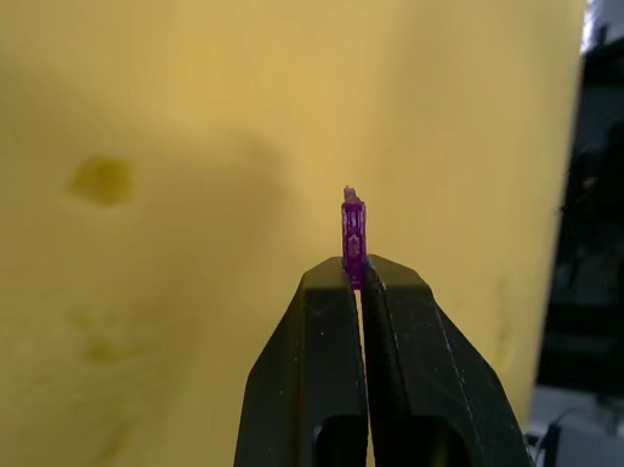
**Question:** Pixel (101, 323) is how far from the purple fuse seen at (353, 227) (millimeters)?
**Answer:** Around 56 mm

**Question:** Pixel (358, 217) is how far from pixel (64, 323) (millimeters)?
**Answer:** Around 63 mm

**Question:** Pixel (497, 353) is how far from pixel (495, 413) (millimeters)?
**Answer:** Around 140 mm

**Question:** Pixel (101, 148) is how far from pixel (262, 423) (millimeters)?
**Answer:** Around 72 mm

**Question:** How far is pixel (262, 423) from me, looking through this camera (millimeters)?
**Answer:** Around 62 mm

